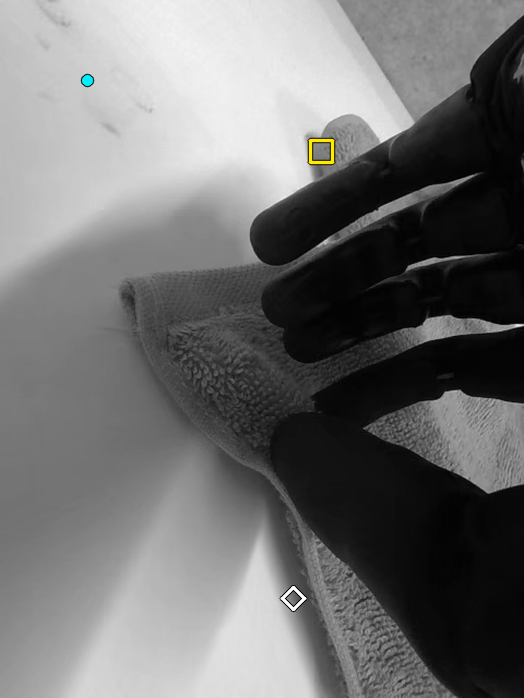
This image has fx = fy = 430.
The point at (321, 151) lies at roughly 235 millimeters from the camera.
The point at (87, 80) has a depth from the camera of 131 millimeters.
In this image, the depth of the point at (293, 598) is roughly 126 millimeters.
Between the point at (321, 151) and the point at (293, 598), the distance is 215 millimeters.
